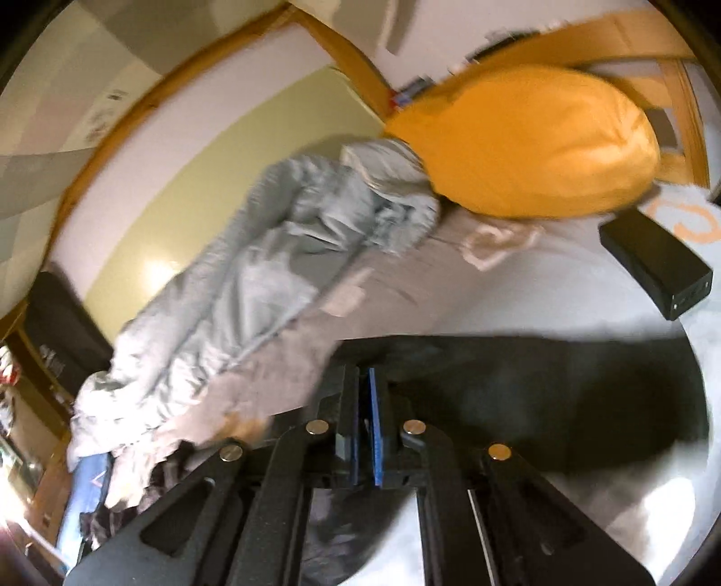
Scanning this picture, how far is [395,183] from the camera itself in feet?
1.793

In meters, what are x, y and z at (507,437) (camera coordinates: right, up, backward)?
(0.089, -0.080, -0.135)

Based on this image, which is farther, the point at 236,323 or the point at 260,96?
the point at 260,96

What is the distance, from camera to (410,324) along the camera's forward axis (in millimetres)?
333

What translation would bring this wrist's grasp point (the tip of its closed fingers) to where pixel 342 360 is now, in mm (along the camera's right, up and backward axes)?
(-15, -16, -120)

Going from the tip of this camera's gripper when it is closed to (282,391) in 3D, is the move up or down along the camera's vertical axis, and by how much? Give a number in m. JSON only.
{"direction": "down", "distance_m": 0.097}

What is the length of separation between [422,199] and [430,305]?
27.0 centimetres

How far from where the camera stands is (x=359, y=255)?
0.632 m

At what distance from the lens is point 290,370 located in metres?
0.431

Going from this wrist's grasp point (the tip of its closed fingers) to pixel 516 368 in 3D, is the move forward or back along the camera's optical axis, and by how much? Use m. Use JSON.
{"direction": "forward", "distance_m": 0.036}

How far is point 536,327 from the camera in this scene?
207 millimetres

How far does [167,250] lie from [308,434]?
1.039 meters

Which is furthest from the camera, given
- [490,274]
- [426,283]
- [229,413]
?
[229,413]

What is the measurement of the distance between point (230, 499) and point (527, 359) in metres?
0.192

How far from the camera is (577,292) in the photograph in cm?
19.6

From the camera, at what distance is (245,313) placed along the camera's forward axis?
0.575 meters

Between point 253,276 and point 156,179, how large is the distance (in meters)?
0.650

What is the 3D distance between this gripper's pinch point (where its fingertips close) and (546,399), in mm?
120

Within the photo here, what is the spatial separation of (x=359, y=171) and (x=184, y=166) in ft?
2.185

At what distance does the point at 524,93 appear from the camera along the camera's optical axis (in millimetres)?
197

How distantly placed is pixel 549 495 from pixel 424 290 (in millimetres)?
337

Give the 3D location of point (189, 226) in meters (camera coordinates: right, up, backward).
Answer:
(-0.589, 0.270, -0.825)

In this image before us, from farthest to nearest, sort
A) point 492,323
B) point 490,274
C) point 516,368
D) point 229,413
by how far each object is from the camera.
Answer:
1. point 229,413
2. point 490,274
3. point 492,323
4. point 516,368

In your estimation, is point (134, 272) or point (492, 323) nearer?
point (492, 323)

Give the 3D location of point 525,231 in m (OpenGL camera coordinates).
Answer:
(0.226, 0.098, -0.321)

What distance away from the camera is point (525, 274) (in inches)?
10.41

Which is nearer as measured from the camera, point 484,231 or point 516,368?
point 516,368
